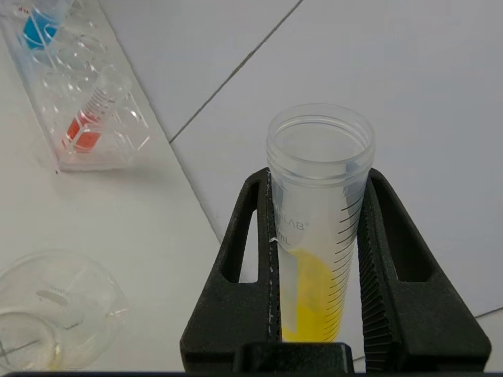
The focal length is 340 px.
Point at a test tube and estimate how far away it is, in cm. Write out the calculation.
Pixel: (112, 87)
Endpoints: (75, 143), (120, 72)
Size in pixels = √((120 - 75)² + (143 - 72)²) = 84 px
Actual size ≈ 8.9 cm
Depth = focal length · actual size / size in pixels = 340 · 8.9 / 84 = 36.0 cm
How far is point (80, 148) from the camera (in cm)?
36.9
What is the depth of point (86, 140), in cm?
36.2
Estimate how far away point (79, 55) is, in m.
0.393
